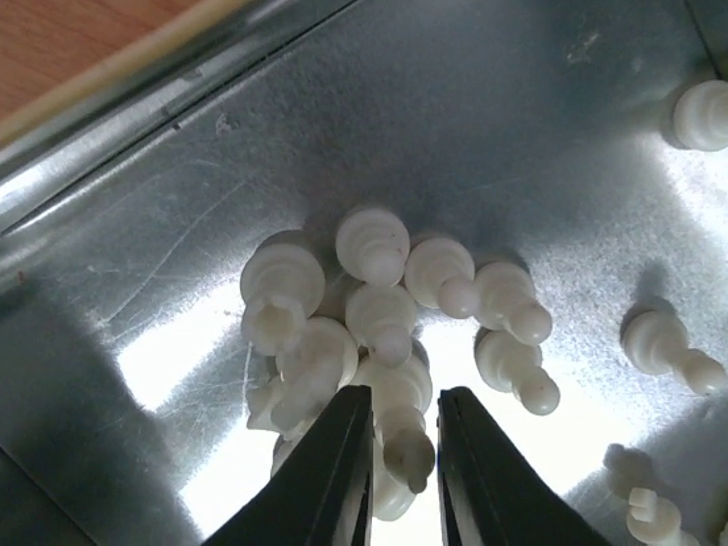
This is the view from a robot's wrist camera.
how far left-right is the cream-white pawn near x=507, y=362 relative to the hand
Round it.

Right by 1 in.

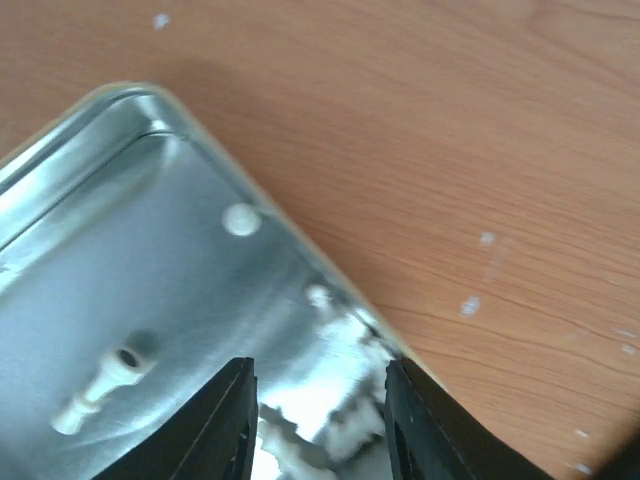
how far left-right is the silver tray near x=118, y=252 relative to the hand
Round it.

Left by 4 in.

